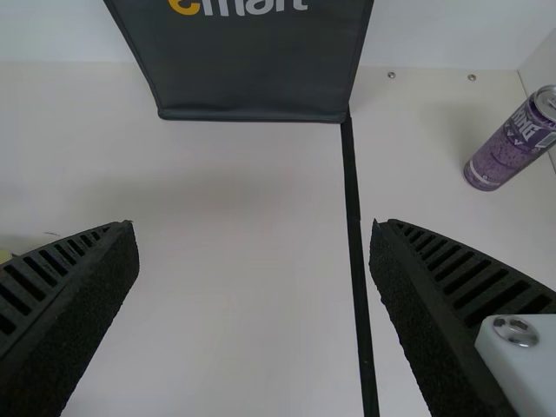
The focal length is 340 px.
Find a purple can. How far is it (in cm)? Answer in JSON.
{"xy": [526, 136], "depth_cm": 39.2}
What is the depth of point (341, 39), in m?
0.413
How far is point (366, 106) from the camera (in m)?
0.558
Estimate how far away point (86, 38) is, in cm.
54.7
